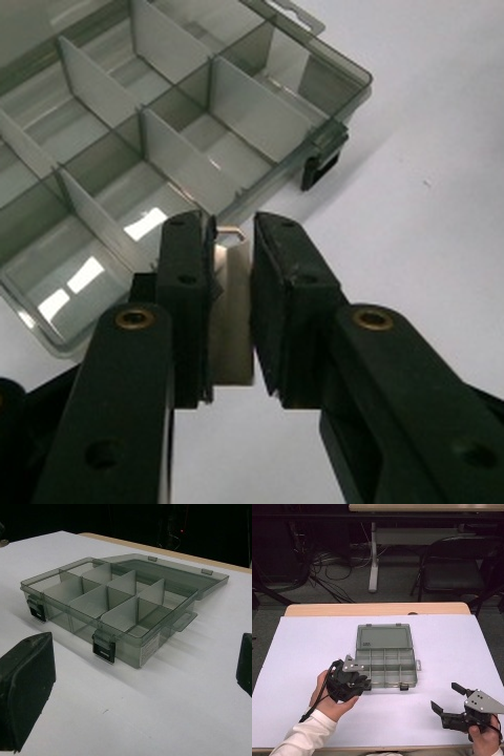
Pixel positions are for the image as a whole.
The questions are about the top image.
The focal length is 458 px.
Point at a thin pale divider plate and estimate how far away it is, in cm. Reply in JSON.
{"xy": [236, 324], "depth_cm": 9.4}
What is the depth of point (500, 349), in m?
0.21
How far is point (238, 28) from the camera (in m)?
0.27
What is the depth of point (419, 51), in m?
0.29
